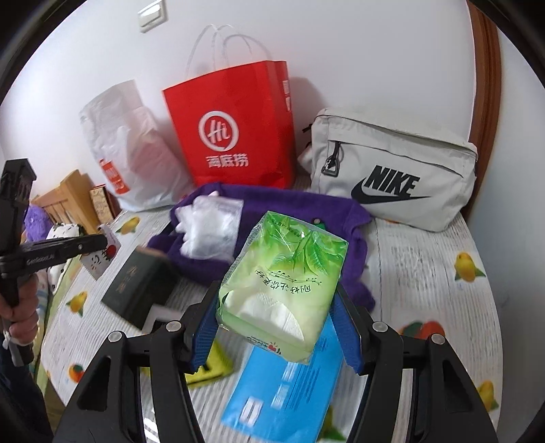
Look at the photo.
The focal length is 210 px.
distance from camera to the yellow pouch at pixel column 211, row 367 (m)	0.199
nearer to lens (the blue tissue pack at pixel column 282, row 391 / the red paper bag at pixel column 231, row 129)	blue tissue pack
the grey Nike bag at pixel column 391, row 170 z distance from camera (m)	0.299
the surface at column 319, row 239/the surface at column 453, row 281 closer to camera	surface at column 319, row 239
estimated depth of the surface at column 449, row 205 (m)	0.280
closer one (the surface at column 353, row 145, the surface at column 157, row 265)	surface at column 157, row 265
